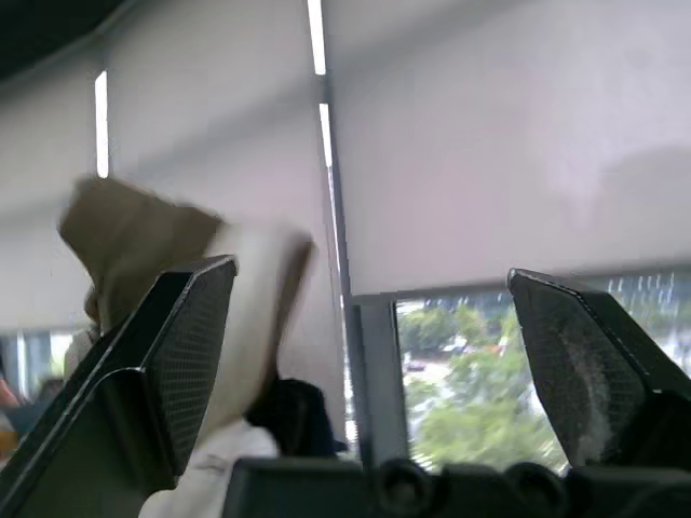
For this image, is the spot at (382, 422) less than 2000 mm away from the camera? Yes or no? yes
What's the camera's distance to the spot at (396, 277), in mm? Number only. 1047
which one closer to camera, the spot at (216, 318) or the spot at (462, 179)? spot at (216, 318)
which is nearer, the spot at (477, 152) or the spot at (157, 352) spot at (157, 352)
Tell me the distance from the camera to the spot at (439, 247). Use mm. Number only. 993
If you stretched a string from the spot at (396, 277) straight to the spot at (462, 179), how long would it be, in mm? Number only. 282
